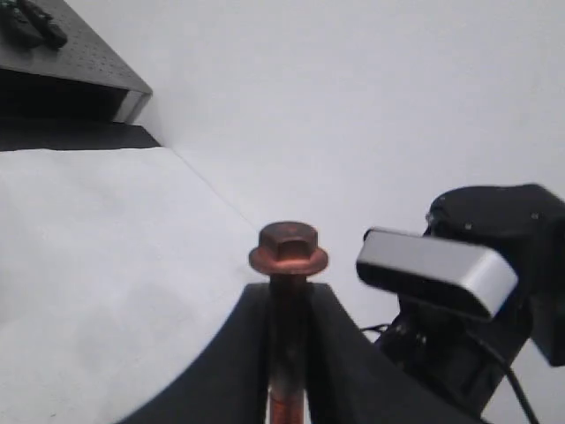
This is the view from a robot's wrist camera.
What distance is point [474, 342] from the camera at?
a: 8.9 centimetres
b: 22.9 centimetres
c: 14.3 centimetres

b

Which is farther from the spot the photo was taken from, the copper bolt at [289, 252] or point [173, 149]?
a: point [173, 149]
b: the copper bolt at [289, 252]

a

Give the depth of point [137, 297] relative to the camera.
a: 27.2 centimetres
b: 46.8 centimetres

b

Distance of point [301, 299] from the lens?
a: 15.3 centimetres
b: 23.5 centimetres
c: 10.0 centimetres
d: 36.1 centimetres

c

